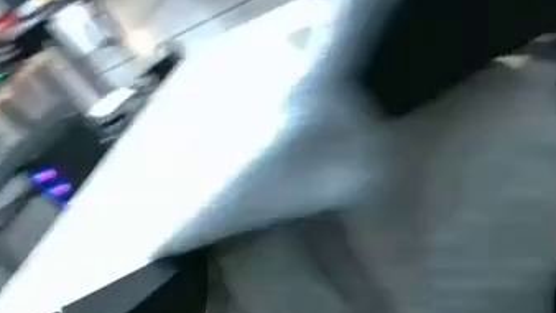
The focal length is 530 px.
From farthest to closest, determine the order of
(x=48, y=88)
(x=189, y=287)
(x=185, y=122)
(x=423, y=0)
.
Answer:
(x=48, y=88), (x=185, y=122), (x=189, y=287), (x=423, y=0)

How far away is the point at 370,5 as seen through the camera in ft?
0.257

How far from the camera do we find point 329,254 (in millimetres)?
90

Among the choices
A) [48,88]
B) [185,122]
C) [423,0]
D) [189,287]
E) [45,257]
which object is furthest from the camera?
[48,88]

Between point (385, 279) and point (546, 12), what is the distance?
5.0cm

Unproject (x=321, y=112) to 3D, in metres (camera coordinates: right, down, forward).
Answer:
(0.007, -0.006, 0.081)

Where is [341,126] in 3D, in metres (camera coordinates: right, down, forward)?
(0.010, -0.005, 0.081)

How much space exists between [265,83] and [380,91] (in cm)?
51.6

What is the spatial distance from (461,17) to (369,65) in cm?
1.6

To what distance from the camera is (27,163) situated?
3.328m

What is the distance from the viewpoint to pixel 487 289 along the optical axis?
0.090m

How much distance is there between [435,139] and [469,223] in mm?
16

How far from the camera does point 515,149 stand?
87mm

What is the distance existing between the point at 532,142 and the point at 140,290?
0.226ft

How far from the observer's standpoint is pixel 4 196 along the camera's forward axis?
133.30 inches

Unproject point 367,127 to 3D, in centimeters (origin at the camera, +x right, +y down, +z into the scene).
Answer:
(1.4, -0.4, 8.1)

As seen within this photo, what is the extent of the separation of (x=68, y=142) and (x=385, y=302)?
3.547 metres

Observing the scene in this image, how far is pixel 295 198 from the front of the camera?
8.4 cm

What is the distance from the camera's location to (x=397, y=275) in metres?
0.088

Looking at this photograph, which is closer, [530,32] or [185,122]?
[530,32]

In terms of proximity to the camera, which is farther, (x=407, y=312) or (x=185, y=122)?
(x=185, y=122)

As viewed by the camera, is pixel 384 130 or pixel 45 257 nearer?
pixel 384 130

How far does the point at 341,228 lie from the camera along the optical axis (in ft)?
0.281
